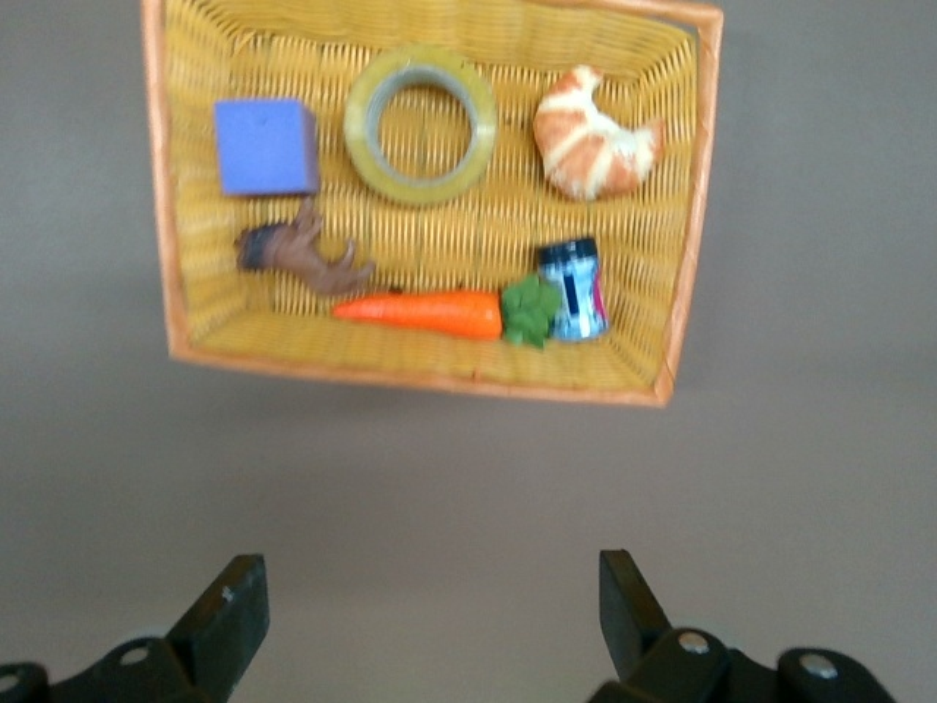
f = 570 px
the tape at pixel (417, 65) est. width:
4.3 in.
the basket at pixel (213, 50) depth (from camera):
16.5 in.
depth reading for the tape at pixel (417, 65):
15.7 in.
